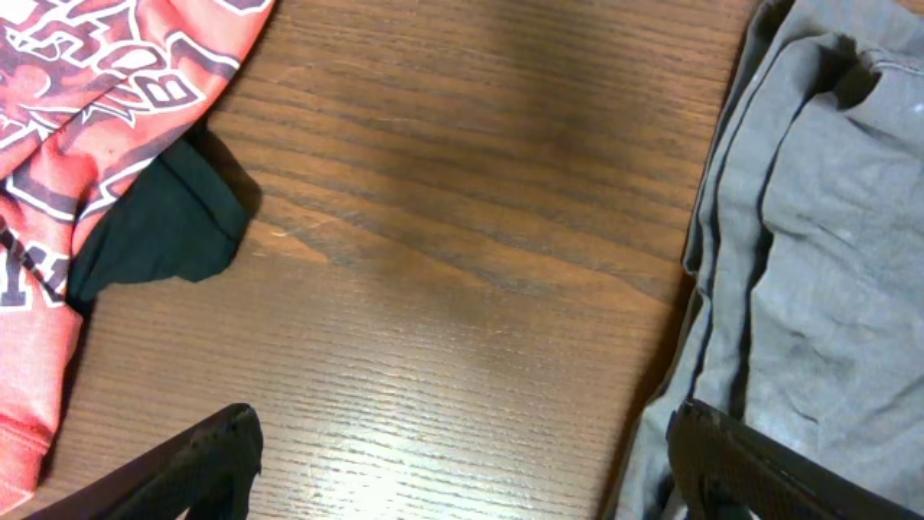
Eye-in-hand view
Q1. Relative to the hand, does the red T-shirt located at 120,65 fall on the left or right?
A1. Confirmed: left.

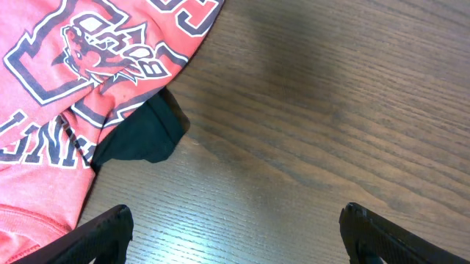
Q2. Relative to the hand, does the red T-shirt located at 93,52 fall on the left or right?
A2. Confirmed: left.

